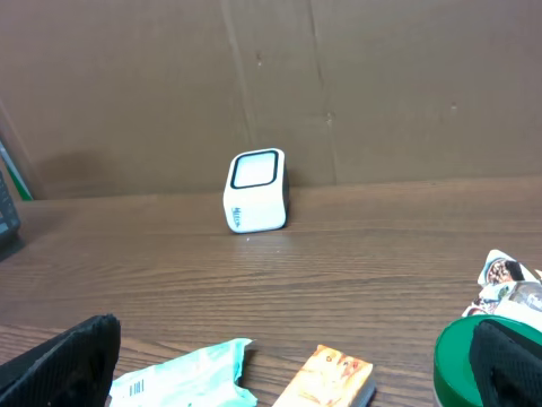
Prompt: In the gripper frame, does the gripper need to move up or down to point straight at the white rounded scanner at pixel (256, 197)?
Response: Down.

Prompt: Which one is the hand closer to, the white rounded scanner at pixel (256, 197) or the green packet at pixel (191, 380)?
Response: The green packet.

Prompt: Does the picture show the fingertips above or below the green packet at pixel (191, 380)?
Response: Above.

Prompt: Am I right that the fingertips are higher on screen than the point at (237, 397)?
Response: Yes.

